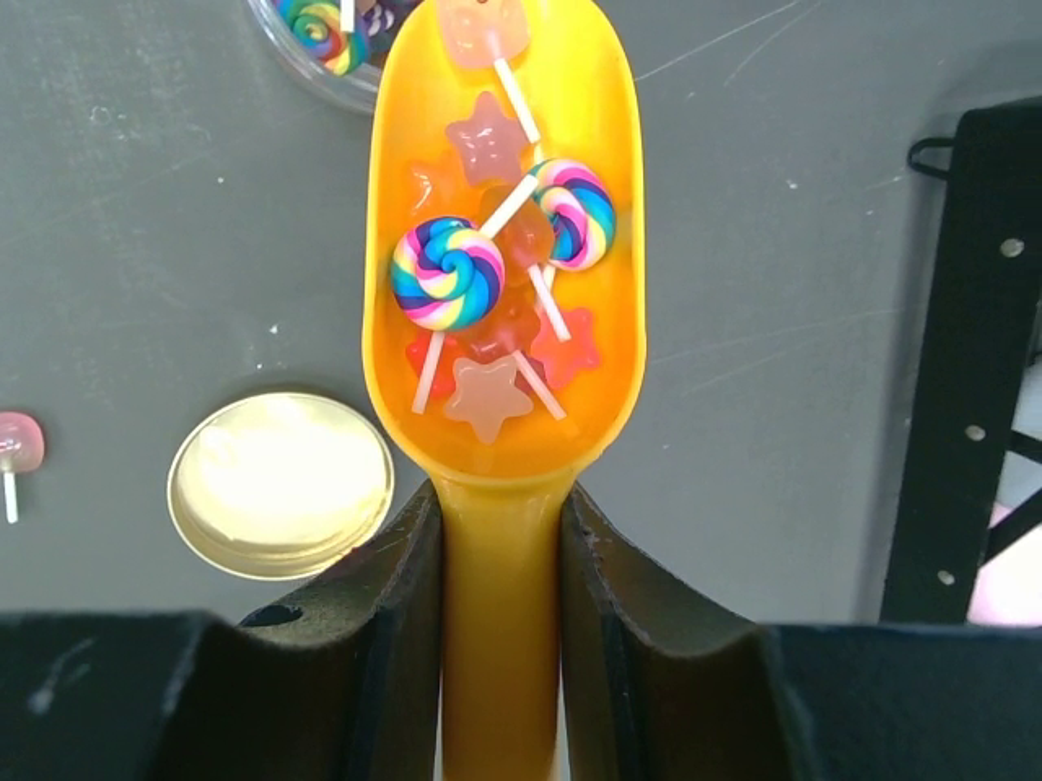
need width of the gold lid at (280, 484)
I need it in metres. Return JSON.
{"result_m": 0.087}
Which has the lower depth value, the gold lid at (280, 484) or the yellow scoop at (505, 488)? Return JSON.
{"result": "yellow scoop"}
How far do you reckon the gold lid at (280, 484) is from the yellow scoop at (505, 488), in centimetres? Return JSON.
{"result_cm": 17.5}
